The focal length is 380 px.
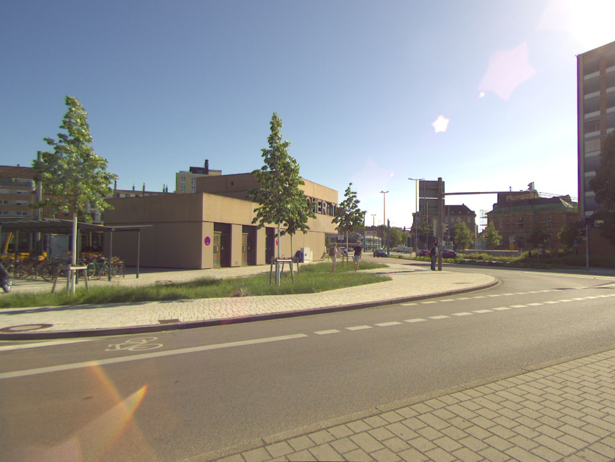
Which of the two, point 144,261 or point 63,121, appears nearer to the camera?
point 63,121

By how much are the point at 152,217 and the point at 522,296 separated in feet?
72.7

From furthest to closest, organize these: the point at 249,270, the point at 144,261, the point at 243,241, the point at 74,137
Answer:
the point at 243,241 > the point at 144,261 > the point at 249,270 > the point at 74,137

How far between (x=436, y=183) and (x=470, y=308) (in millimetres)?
18599

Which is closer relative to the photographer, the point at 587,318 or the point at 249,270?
the point at 587,318

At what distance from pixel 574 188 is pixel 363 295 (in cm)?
8024

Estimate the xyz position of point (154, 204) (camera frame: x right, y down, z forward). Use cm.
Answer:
(-997, -166, 2518)

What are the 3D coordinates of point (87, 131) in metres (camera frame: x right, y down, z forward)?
(-6.82, -2.97, 12.02)

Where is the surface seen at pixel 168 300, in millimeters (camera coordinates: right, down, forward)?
(-3702, 1774, 10285)

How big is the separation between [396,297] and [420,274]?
909cm

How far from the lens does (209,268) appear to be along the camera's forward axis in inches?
875

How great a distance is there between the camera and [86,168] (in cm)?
1168

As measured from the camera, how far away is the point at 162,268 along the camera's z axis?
22.1 m

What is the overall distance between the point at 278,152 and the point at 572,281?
1308 centimetres

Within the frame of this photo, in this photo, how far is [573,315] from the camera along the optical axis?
7.38 m

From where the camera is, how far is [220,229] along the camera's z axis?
25573 millimetres

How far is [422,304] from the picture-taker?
9255 mm

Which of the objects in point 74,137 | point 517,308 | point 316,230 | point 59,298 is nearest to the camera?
point 517,308

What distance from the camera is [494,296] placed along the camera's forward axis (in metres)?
10.6

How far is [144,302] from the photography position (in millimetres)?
9915

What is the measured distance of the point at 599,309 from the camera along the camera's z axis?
26.5ft

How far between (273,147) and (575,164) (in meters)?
79.4

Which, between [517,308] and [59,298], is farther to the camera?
[59,298]
